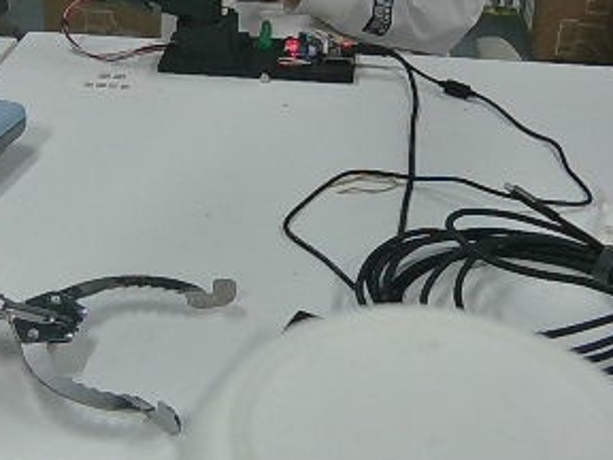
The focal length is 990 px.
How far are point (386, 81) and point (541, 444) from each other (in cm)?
89.5

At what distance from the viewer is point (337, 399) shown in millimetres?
120

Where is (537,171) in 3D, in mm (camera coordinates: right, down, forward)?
(198, -50, 847)

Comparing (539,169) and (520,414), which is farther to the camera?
(539,169)

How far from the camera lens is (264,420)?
11.7cm

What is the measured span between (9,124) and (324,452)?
747 millimetres

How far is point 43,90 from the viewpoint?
3.096ft

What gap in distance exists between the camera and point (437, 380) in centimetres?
12.3

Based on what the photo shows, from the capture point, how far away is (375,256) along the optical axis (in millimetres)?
695

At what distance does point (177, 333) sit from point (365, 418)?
0.536m

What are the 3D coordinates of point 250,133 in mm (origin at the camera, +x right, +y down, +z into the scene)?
(-51, -87, 886)

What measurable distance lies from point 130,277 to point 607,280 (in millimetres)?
332

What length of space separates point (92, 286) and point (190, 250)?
91 mm

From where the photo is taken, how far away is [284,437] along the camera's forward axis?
4.52 inches

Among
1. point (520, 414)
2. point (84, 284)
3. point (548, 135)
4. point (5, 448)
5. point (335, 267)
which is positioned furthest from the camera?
point (548, 135)

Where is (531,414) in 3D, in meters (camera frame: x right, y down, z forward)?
(0.027, 0.022, 0.119)

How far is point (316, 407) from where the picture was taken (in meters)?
0.119

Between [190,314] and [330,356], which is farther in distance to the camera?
[190,314]

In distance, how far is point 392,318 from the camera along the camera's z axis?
13.3cm

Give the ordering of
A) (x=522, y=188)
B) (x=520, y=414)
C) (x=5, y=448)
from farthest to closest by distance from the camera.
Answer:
(x=522, y=188)
(x=5, y=448)
(x=520, y=414)

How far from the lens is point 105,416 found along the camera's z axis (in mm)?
577

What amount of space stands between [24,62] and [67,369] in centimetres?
48.1

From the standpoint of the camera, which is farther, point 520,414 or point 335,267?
point 335,267
